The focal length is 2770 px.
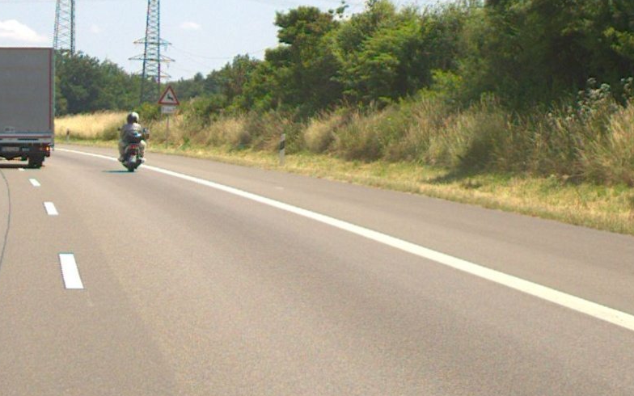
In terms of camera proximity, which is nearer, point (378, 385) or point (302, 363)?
point (378, 385)

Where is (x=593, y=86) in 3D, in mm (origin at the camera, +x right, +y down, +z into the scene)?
(6791, -2736, 68559)

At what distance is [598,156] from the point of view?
2305 inches

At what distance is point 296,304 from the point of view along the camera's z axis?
22.5m

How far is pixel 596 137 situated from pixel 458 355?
42734mm

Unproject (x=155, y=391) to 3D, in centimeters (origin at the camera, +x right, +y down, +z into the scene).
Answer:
(-89, 106, 1529)

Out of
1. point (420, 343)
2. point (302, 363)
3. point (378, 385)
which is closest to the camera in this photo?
point (378, 385)

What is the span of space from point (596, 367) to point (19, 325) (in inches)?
180

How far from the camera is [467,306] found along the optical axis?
74.3 feet

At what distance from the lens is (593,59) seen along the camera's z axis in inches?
2776

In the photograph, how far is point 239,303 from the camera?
22.6m

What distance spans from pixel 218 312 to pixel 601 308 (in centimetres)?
327

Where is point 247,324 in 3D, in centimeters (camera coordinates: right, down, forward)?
(-50, 91, 2014)

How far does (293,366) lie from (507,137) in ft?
166

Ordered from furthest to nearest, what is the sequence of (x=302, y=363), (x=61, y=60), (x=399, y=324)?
(x=61, y=60) → (x=399, y=324) → (x=302, y=363)

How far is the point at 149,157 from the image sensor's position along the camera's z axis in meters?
76.4

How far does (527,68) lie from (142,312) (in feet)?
189

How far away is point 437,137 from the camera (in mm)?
79625

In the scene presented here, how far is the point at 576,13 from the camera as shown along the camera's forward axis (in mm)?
63950

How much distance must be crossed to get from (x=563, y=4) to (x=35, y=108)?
799 inches

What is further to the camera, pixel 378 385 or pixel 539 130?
pixel 539 130

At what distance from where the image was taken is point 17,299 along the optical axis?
22597 millimetres

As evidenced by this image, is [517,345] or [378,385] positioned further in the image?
[517,345]
